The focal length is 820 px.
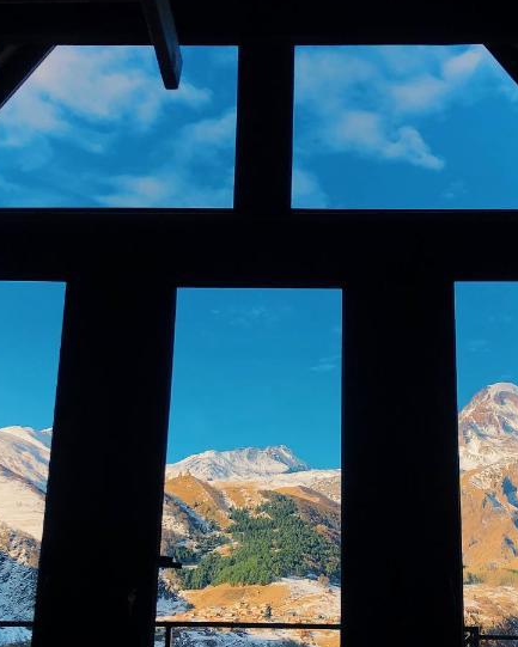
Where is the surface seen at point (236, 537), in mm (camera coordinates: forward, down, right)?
(2501, 661, -70)

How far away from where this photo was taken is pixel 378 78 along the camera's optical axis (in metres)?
3.03

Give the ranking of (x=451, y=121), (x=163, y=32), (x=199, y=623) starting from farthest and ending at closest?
(x=451, y=121) > (x=199, y=623) > (x=163, y=32)

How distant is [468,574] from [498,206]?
1252 mm

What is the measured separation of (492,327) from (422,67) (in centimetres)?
100

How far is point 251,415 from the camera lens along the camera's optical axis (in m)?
2.59

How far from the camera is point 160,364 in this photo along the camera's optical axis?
2.71 m

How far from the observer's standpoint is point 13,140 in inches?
118

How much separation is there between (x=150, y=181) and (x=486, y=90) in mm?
1244

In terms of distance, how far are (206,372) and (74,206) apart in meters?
0.77

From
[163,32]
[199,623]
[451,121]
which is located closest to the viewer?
[163,32]

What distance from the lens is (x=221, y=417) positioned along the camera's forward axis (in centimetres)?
262

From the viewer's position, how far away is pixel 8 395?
2745 mm

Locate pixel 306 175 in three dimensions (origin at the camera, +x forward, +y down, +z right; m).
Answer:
(2.92, -0.52, 0.17)

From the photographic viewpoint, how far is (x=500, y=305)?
2787 millimetres

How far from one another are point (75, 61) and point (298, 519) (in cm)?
182

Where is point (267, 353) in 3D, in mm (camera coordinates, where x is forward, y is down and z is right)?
(2684, 99, 28)

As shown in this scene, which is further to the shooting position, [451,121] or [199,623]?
[451,121]

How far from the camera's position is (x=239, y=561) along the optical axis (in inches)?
98.3

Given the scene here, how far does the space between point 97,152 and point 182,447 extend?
111 centimetres

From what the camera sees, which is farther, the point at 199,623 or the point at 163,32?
the point at 199,623

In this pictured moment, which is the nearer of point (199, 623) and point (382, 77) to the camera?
point (199, 623)

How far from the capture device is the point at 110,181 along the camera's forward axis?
9.62ft
